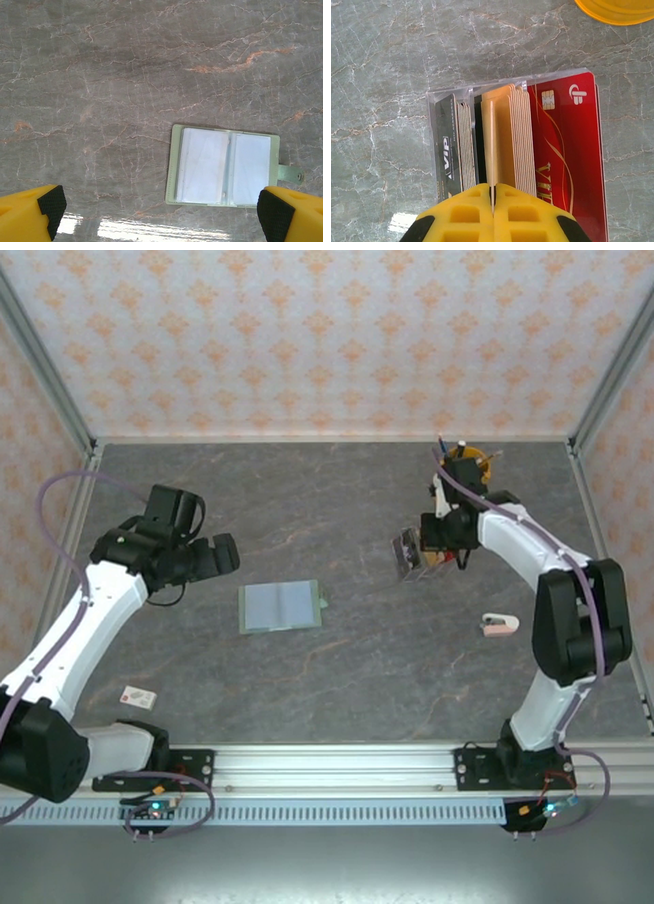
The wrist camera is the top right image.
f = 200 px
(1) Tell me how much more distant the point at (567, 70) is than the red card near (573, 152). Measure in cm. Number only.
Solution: 5.9
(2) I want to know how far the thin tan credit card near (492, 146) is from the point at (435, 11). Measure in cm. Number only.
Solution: 14.0
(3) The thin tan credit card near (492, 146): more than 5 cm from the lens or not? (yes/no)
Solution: Yes.
